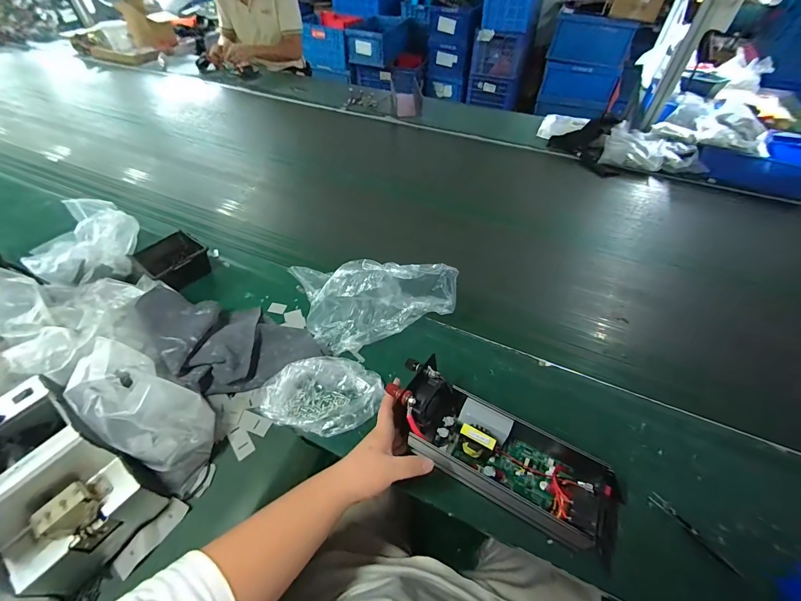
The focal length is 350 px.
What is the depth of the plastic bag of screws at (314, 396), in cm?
54.0
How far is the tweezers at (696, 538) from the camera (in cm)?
43.0
